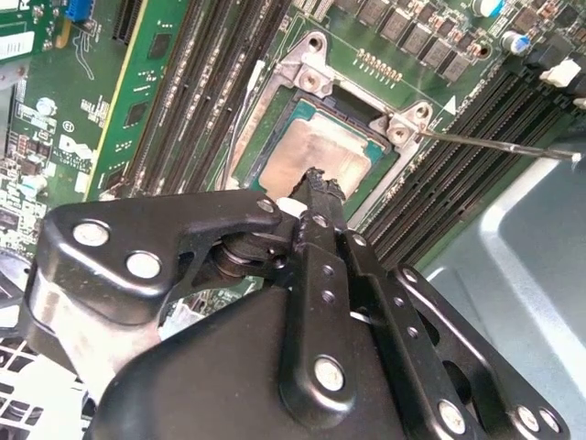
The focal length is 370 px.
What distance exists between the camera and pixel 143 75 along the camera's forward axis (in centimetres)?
13.5

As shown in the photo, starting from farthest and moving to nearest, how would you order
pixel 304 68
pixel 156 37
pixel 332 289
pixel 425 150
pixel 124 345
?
pixel 425 150 → pixel 304 68 → pixel 156 37 → pixel 332 289 → pixel 124 345

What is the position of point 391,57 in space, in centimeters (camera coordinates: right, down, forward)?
(4.1, -6.6, 14.9)

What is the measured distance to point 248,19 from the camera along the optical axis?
142 mm

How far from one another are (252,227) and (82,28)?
0.117m

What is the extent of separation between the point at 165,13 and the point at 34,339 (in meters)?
0.109

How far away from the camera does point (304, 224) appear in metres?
0.116

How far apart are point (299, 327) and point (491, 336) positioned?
0.126 m

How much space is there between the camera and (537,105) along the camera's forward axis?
0.157 m

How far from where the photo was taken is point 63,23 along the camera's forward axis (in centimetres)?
13.5

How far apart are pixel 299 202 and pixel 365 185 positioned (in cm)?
4.7

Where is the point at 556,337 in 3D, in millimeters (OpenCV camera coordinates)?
(99, 45, 134)

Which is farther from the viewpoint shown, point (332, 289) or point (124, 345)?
point (332, 289)

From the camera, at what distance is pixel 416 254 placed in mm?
204

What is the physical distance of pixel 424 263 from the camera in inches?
8.23

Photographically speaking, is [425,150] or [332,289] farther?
[425,150]

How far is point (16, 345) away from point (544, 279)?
30.9cm

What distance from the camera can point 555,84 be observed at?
13.9cm

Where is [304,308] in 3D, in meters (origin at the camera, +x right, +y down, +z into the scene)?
(0.003, 0.018, 0.074)

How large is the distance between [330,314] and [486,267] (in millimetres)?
132

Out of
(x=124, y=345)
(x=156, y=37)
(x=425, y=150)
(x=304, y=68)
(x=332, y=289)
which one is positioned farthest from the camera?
(x=425, y=150)

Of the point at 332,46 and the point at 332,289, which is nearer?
the point at 332,289

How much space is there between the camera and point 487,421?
0.084 meters
